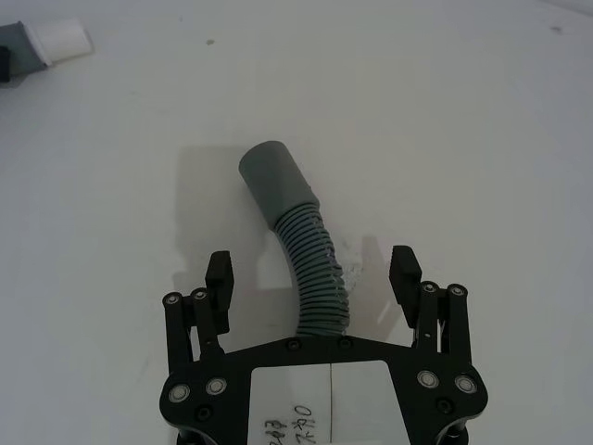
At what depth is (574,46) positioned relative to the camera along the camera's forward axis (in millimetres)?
278

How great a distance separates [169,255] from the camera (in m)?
0.192

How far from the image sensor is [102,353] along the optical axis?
0.547ft

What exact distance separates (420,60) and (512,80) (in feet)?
0.226

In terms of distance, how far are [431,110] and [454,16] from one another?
0.095 metres

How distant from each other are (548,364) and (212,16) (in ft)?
0.959

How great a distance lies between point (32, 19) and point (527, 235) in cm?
33.4

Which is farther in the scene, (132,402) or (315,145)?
(315,145)

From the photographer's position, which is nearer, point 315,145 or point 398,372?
point 398,372

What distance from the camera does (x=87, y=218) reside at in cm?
19.4

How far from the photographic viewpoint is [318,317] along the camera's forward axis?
161 millimetres

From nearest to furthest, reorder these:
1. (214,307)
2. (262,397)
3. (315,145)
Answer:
(262,397) < (214,307) < (315,145)

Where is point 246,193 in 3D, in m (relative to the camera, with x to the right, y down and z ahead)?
(-0.030, -0.016, 0.206)

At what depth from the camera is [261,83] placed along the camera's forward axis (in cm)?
23.5

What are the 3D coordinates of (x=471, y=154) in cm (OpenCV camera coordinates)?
(11.2, -4.4, 23.4)

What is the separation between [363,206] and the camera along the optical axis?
0.211 metres

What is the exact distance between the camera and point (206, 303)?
0.481ft
